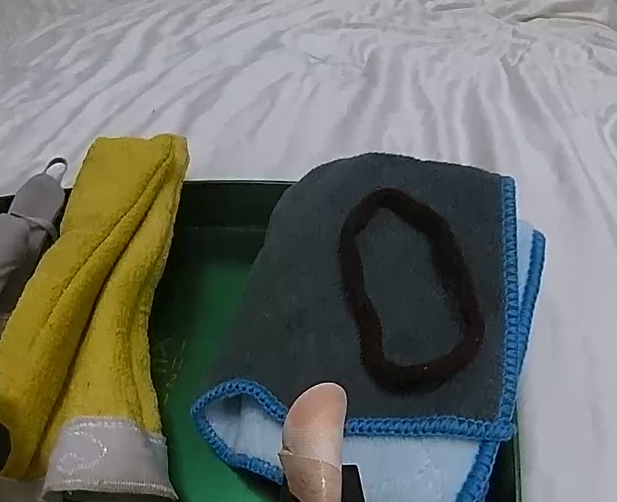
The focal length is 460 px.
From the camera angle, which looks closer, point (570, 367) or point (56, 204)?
point (570, 367)

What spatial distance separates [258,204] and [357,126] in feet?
0.348

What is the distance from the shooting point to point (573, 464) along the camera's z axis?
132 mm

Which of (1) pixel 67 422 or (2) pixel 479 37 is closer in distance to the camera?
(1) pixel 67 422

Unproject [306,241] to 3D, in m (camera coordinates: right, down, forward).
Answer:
(-0.001, -0.003, 0.156)

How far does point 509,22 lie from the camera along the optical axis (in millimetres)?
553

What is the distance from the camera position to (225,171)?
25.2 centimetres

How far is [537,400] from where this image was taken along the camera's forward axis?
0.496 feet

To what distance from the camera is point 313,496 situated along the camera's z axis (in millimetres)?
90

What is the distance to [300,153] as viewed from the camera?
0.264 meters

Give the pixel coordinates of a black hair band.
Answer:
[407, 284]

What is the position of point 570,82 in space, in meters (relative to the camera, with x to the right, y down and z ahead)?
(0.244, -0.177, 0.383)

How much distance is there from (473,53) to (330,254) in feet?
1.205

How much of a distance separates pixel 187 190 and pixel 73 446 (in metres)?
0.127

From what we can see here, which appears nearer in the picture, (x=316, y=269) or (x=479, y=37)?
(x=316, y=269)

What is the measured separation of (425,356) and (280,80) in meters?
0.273

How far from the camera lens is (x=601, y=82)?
1.301 ft

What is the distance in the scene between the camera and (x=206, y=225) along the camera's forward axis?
8.82 inches
